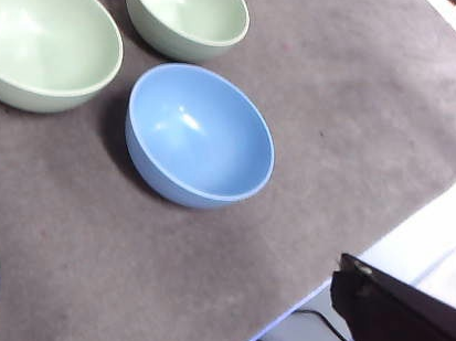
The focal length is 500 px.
Test item: indicate whether the blue bowl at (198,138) is located left or right of the gripper.
A. left
B. right
Answer: B
By how much should the gripper move forward to bring its tips level with the blue bowl?
A. 34.4 cm
B. 58.9 cm
Answer: A
